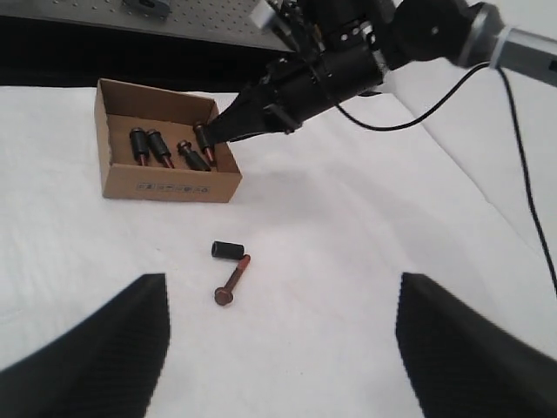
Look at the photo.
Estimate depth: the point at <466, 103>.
Approximately 82.5 cm
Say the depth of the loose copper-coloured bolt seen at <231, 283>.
Approximately 44.3 cm
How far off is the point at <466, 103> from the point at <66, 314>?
Approximately 75.5 cm
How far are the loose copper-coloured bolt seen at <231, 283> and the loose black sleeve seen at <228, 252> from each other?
Approximately 3.6 cm
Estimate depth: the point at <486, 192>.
Approximately 82.3 cm
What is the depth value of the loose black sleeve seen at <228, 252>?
Approximately 46.4 cm
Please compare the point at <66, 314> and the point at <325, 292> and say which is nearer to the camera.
The point at <66, 314>
